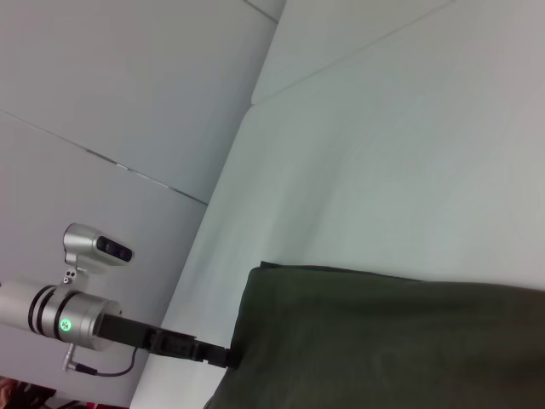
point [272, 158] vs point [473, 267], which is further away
Point [272, 158]
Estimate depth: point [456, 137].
Around 454mm
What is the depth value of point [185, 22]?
Around 1010mm
